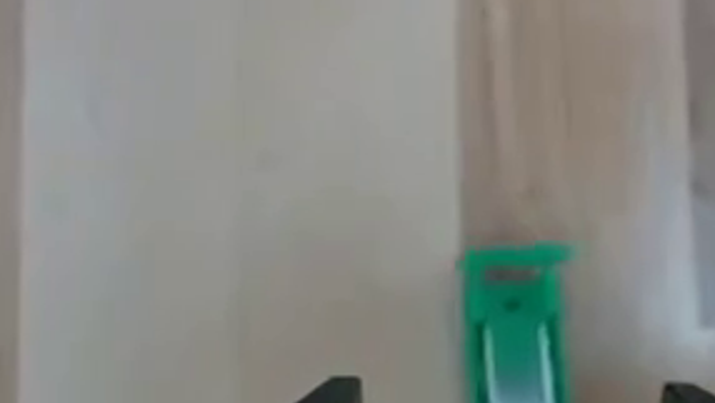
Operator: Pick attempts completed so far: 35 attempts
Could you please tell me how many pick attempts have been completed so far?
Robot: So far, 35 pick attempts have been completed.
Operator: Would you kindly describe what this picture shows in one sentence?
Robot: A green object with a shiny, pale strip down its middle lies on a light wood-look surface, with the dark tips of a gripper showing at the bottom edge.
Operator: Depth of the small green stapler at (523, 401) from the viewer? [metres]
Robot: 0.130
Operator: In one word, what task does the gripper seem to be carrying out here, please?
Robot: Grasping
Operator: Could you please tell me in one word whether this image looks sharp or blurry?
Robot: Blurry
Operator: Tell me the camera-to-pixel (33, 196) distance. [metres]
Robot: 0.169
